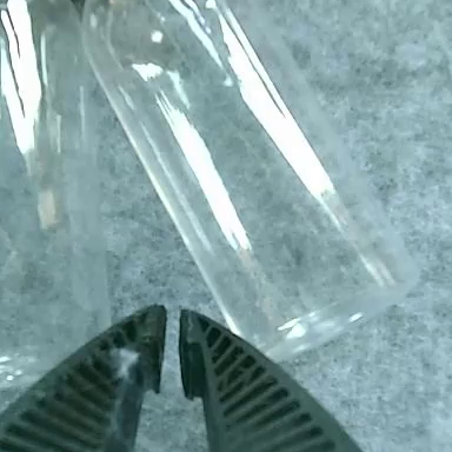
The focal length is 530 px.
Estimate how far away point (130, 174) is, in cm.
14.2
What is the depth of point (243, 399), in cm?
9.7
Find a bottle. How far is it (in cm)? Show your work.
Pixel: (300, 257)
Opposite edges: (147, 171), (306, 86)
Apparent size = sqrt((306 - 147)^2 + (171 - 86)^2) = 180 px
Real size: about 4.9 cm
Depth = focal length * real size / apparent size = 530 * 4.9 / 180 = 14.4 cm
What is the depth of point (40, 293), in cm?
13.7
